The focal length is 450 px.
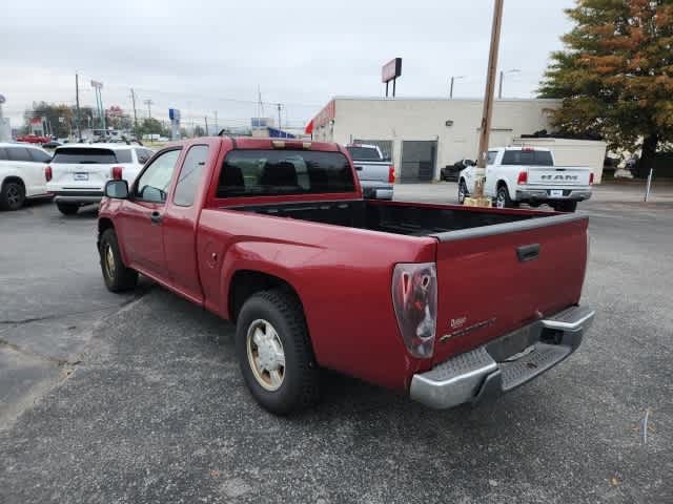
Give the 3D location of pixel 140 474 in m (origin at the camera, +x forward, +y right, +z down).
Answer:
(2.34, -1.01, 1.15)

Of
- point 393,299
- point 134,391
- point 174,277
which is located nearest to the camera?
point 393,299

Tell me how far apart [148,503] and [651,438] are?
2835mm

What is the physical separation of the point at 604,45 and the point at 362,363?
99.4 ft

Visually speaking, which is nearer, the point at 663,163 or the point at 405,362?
the point at 405,362

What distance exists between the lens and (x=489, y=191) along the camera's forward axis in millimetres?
13930

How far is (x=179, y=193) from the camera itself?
3.77m

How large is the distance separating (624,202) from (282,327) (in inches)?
736

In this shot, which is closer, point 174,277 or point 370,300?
point 370,300

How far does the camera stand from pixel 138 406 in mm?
2957

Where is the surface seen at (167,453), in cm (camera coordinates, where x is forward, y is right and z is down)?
(251, -93, 111)

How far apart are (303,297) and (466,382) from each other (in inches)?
36.5

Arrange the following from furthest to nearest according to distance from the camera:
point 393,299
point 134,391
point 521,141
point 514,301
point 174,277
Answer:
point 521,141 → point 174,277 → point 134,391 → point 514,301 → point 393,299

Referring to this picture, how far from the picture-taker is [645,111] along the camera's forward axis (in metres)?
25.3

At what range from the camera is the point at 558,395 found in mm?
3191

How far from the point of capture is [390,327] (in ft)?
6.73

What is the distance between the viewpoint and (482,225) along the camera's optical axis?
368cm

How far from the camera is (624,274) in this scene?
6547mm

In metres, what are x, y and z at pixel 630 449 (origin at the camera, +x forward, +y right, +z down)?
(2.61, 1.69, 1.14)

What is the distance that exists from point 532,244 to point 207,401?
227 centimetres

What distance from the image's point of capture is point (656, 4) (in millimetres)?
25312

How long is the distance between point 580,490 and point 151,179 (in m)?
4.19

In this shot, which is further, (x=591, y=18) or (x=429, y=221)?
(x=591, y=18)
